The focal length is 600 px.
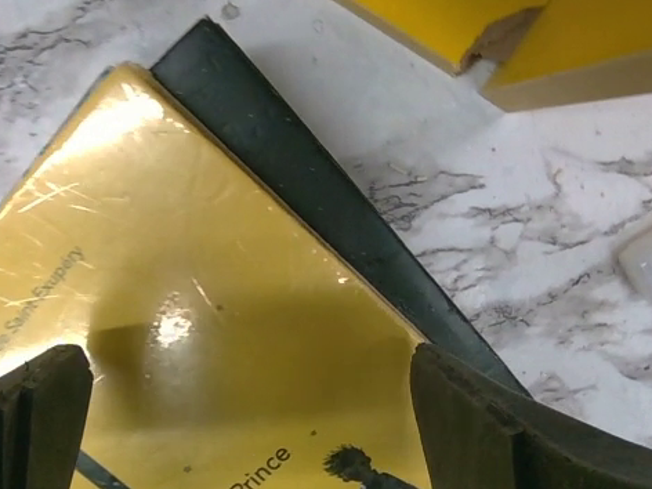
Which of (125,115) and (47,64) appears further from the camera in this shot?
(47,64)

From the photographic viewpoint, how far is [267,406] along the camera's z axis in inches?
6.31

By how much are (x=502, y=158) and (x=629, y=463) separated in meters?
0.15

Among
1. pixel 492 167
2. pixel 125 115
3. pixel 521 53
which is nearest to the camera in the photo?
pixel 125 115

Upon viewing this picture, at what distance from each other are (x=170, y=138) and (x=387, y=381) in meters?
0.09

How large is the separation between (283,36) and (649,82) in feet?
0.37

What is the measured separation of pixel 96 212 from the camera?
148mm

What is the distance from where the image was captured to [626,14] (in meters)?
0.13

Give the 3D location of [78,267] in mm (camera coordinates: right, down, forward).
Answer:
(-64, 6, 150)

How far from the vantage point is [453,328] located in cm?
17.3

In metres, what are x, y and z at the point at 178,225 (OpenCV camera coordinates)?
(-0.038, -0.005, 0.150)

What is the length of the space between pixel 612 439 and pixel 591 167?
147 mm

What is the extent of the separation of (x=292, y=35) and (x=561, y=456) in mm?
159

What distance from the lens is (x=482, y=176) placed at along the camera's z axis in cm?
21.2

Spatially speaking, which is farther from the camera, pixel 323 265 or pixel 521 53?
pixel 521 53

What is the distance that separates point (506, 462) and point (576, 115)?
0.15m

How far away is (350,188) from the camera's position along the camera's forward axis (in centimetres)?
16.6

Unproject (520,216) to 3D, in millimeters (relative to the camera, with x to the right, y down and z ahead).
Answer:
(66, -9, 215)

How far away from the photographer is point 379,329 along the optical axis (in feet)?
0.52

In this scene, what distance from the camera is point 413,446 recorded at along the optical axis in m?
0.17

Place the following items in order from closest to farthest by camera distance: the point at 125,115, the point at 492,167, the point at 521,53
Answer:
1. the point at 125,115
2. the point at 521,53
3. the point at 492,167

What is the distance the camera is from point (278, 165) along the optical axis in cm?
16.2

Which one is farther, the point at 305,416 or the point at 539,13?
the point at 539,13
